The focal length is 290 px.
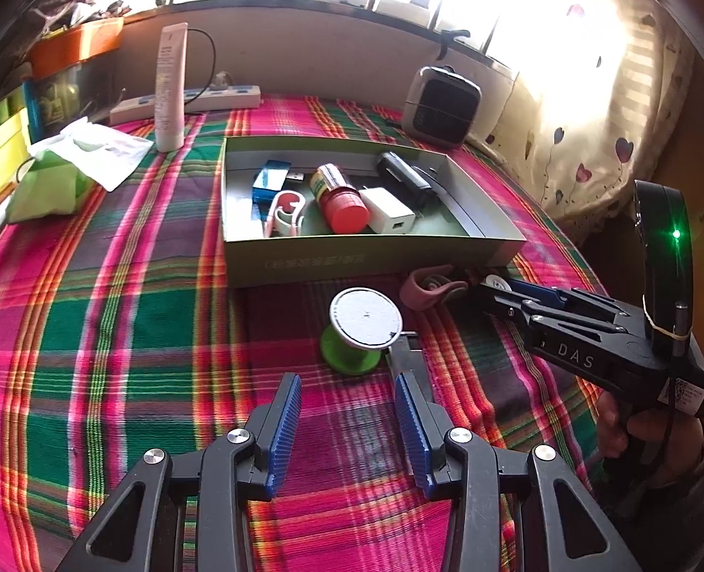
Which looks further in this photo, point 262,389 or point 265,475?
point 262,389

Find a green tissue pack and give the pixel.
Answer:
(50, 187)

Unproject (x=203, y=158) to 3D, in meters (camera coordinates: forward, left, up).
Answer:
(0.244, 0.147, 0.131)

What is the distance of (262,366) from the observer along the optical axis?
135mm

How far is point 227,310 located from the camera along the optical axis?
5.88 inches

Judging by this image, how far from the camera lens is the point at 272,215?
0.178 metres

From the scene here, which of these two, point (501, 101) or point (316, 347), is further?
point (501, 101)

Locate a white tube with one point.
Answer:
(170, 88)

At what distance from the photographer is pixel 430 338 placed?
0.567 ft

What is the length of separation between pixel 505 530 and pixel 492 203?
0.890 feet

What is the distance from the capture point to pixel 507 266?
250 mm

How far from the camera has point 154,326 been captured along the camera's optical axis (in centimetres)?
13.0

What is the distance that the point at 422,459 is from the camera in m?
0.071

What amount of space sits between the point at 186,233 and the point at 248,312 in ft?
0.271

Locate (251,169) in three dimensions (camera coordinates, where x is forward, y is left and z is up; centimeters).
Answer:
(24.3, 9.3, 10.9)

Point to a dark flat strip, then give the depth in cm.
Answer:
(406, 357), 14.7 cm

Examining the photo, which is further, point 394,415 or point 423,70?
point 423,70

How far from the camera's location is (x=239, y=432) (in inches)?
2.92

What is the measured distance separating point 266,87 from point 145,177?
41.2cm

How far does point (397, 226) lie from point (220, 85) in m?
0.404
